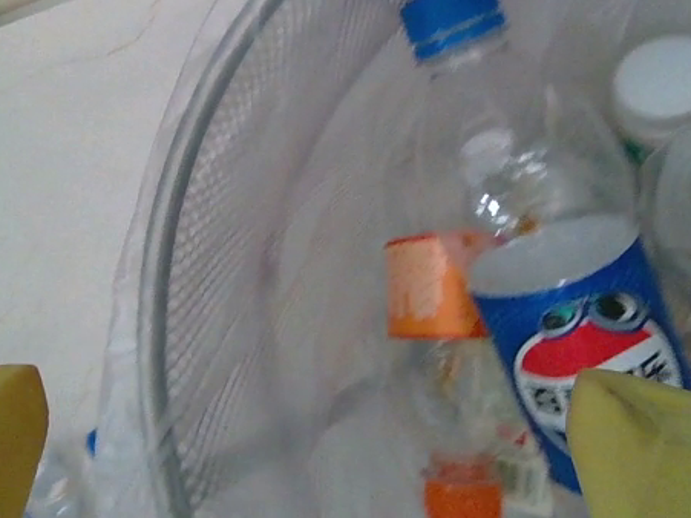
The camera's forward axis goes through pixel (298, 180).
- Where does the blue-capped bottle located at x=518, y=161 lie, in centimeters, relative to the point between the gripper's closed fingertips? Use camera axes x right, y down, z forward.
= 6.9, -4.0, 9.8
